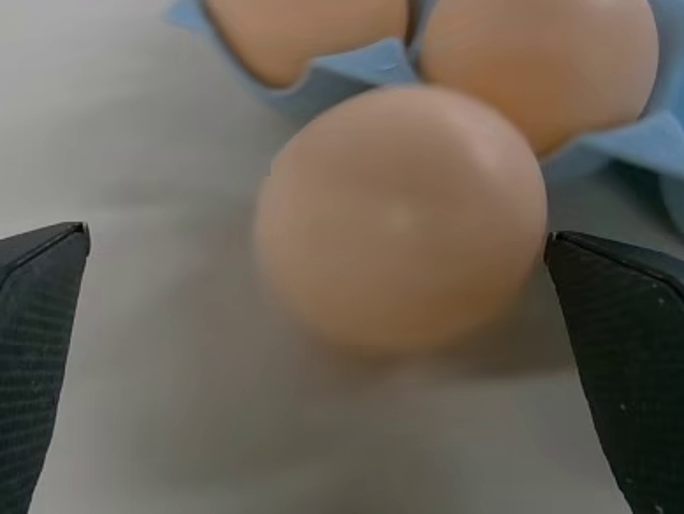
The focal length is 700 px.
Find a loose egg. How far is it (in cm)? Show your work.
Pixel: (401, 219)
Opposite edges: (255, 219), (545, 219)
Span in pixels = 545 - 255 = 290 px
Physical span ≈ 4.1 cm
Depth = focal length · physical span / span in pixels = 700 · 4.1 / 290 = 9.9 cm
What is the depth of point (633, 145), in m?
0.10
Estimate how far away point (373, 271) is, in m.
0.09
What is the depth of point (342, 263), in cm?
9.3
